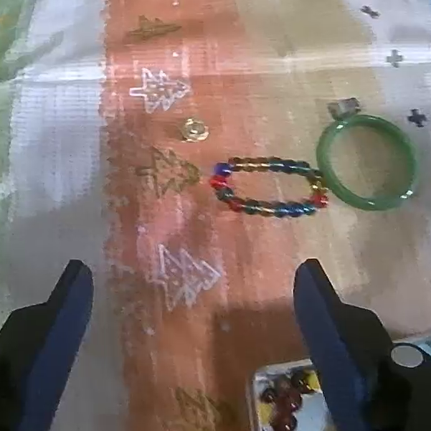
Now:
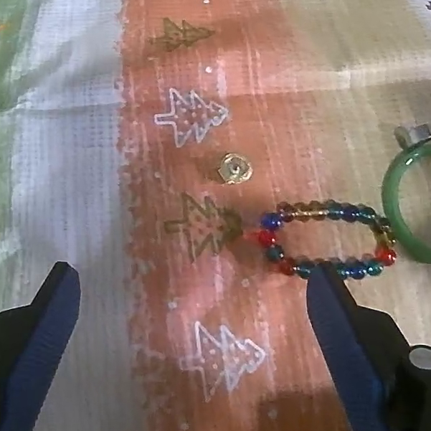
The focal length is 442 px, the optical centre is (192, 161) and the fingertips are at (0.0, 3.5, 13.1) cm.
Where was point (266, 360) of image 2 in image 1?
[219, 280]
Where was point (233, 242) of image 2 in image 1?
[192, 186]
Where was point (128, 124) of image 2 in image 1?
[108, 94]
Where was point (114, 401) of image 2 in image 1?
[90, 312]
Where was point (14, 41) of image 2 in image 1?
[12, 31]
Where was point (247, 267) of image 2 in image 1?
[202, 205]
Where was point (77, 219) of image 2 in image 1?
[64, 166]
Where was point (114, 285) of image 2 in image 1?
[93, 216]
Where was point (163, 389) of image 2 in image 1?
[132, 297]
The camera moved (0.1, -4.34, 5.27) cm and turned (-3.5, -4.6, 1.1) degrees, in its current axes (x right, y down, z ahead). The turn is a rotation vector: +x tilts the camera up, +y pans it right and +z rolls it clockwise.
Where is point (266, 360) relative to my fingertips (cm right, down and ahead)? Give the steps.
Match in image 1: (219, 280)
Lens distortion: too large to triangulate
Depth ≈ 19.5 cm
Right of the camera ≈ 3.6 cm
Down from the camera ≈ 9.6 cm
Offset = (right, down, depth) - fingertips = (3.6, 9.6, 19.5) - (0.0, 3.5, 13.1) = (3.6, 6.1, 6.4) cm
Between the fingers? no
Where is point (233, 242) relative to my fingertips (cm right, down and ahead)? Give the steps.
Match in image 1: (192, 186)
Lens distortion: small
Corrected for the turn = (192, 186) rotated by (3.5, 4.6, -1.1) degrees = (228, 159)
Shift in y = 159 - 242 = -83 px
Pixels from centre = 159 - 161 = -2 px
Depth = (focal length × move down - pixels from centre × move ahead) / shift = (442 × (-4.34) - (-2) × 5.27) / (-83) = (-1918.28 - (-10.54)) / (-83) = -1907.74 / (-83) = 23.0 cm
Right of the camera = (x - centre x) × depth / focal length = (233 - 192) × 23.0 / 442 = 2.1 cm
Down from the camera = (y - centre y) × depth / focal length = (242 - 161) × 23.0 / 442 = 4.2 cm
Offset = (right, down, depth) - fingertips = (2.1, 4.2, 23.0) - (0.0, 3.5, 13.1) = (2.1, 0.7, 9.9) cm
Between the fingers? no
